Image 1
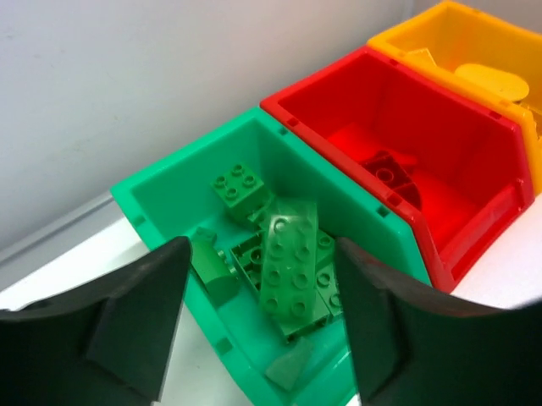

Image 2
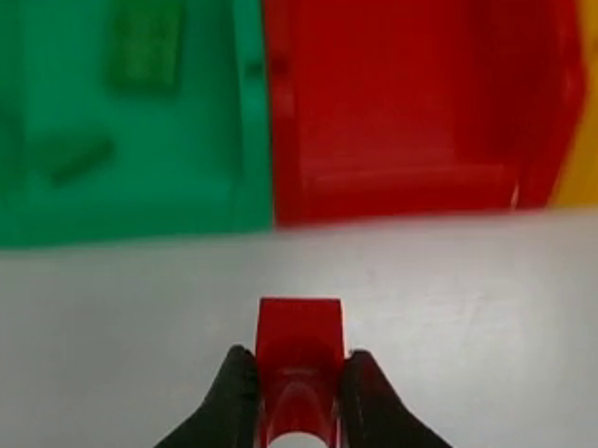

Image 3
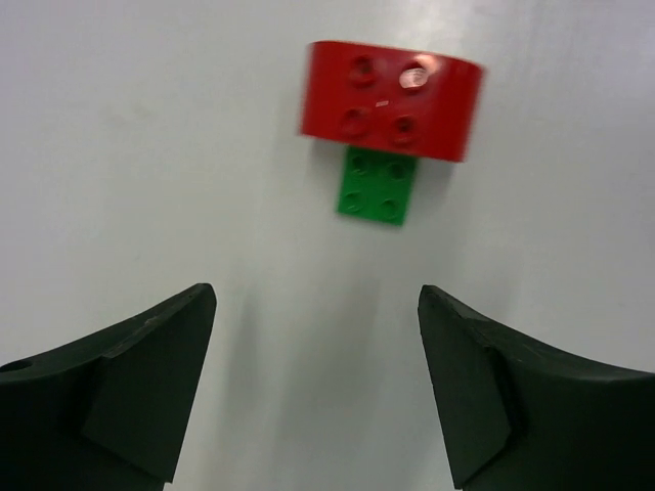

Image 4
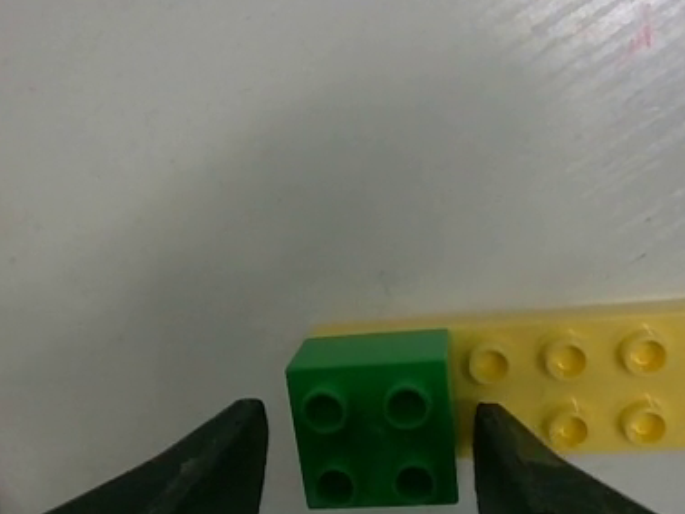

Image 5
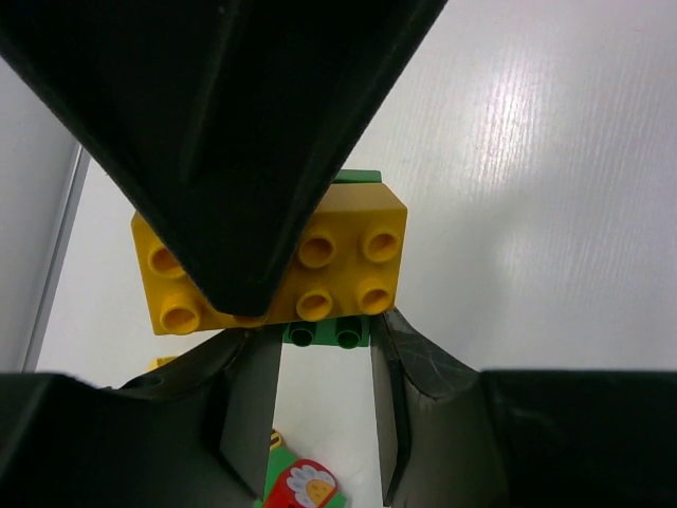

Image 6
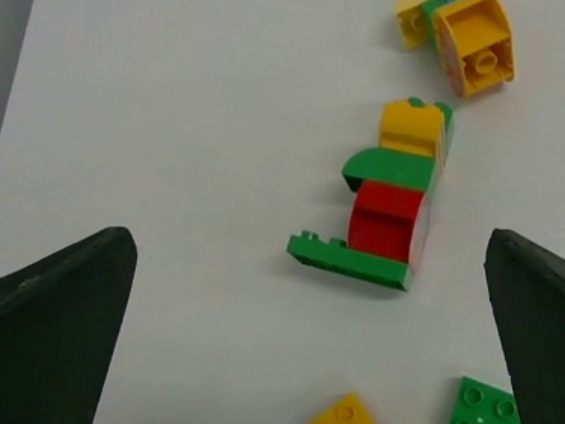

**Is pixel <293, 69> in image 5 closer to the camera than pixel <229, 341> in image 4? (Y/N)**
Y

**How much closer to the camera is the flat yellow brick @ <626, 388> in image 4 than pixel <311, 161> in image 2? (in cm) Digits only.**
21

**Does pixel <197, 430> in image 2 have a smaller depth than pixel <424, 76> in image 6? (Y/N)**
Y

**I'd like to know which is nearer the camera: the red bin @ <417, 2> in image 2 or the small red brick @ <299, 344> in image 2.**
small red brick

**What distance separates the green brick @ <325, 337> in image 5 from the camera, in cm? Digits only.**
13

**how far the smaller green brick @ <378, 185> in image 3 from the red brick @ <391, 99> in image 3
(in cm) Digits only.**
5

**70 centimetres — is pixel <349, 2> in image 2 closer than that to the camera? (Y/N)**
Y

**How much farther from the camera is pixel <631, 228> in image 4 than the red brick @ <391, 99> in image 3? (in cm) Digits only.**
2

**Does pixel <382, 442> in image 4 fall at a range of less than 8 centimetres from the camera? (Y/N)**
N

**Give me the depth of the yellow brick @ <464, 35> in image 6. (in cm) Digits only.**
32

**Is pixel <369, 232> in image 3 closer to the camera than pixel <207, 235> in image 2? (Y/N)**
Y

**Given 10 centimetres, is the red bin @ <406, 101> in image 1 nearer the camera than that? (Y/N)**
N

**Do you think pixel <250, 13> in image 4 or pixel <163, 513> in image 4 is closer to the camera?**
pixel <163, 513> in image 4

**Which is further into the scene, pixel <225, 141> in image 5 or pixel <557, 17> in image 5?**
pixel <557, 17> in image 5

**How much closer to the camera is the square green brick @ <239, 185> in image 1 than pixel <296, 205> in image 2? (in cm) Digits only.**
6

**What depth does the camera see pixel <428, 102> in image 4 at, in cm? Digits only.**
15

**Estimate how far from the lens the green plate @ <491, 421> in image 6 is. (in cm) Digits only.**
28

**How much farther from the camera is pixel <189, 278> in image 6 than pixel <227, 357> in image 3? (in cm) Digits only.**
15

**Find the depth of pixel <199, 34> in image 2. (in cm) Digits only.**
35

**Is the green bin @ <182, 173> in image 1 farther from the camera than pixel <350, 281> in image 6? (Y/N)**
N

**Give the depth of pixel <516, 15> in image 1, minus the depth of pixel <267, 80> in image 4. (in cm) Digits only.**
23

